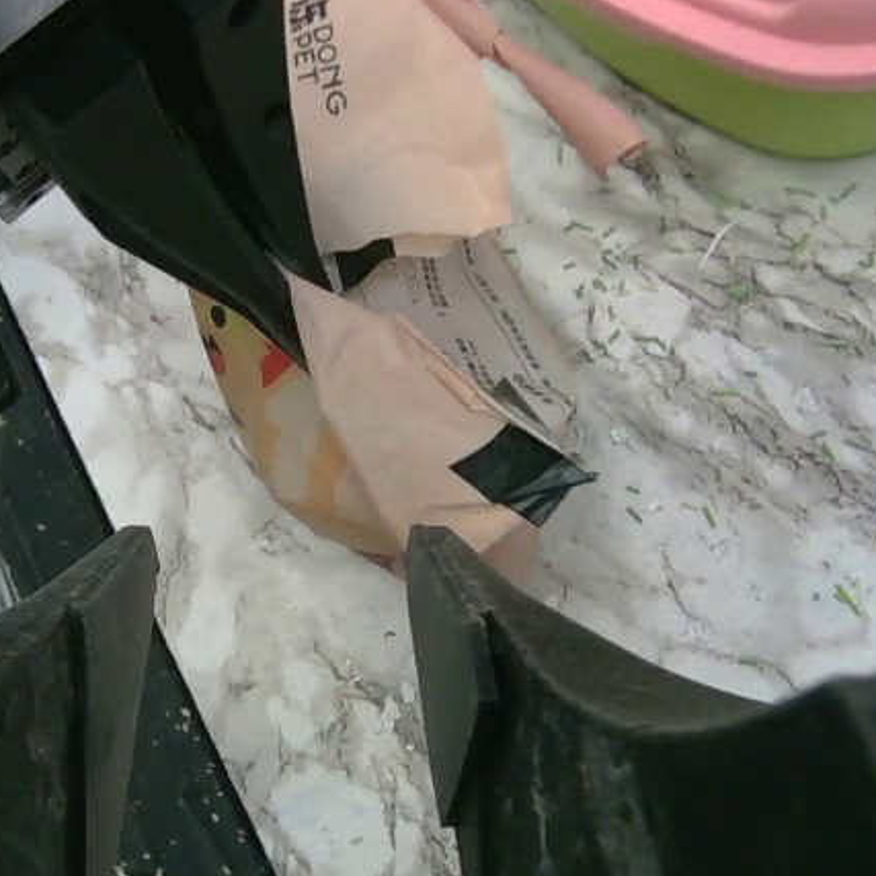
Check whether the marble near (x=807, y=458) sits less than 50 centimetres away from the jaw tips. Yes
